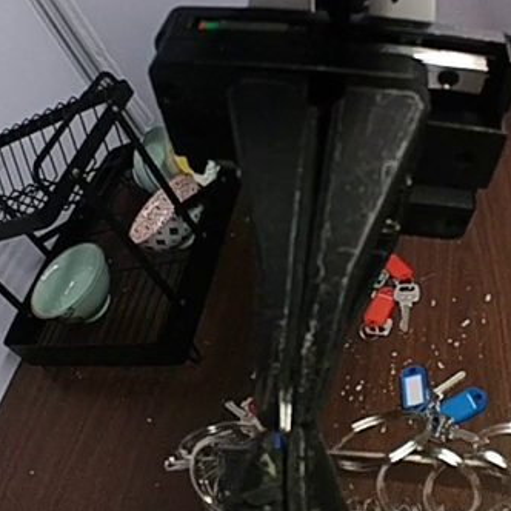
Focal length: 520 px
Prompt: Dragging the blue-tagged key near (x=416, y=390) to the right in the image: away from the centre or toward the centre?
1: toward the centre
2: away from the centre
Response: 2: away from the centre

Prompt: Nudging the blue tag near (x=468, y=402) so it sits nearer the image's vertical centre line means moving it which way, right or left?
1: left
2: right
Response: 1: left

